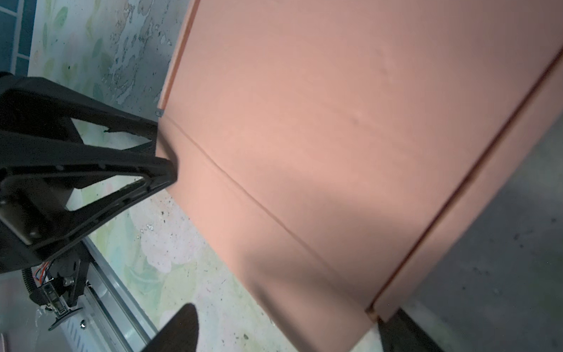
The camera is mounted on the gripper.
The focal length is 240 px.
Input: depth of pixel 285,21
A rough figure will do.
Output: ~9cm
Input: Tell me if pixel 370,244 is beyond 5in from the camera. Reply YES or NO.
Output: NO
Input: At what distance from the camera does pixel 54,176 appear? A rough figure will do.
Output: ~11cm
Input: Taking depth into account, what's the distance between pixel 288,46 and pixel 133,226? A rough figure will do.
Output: ~23cm
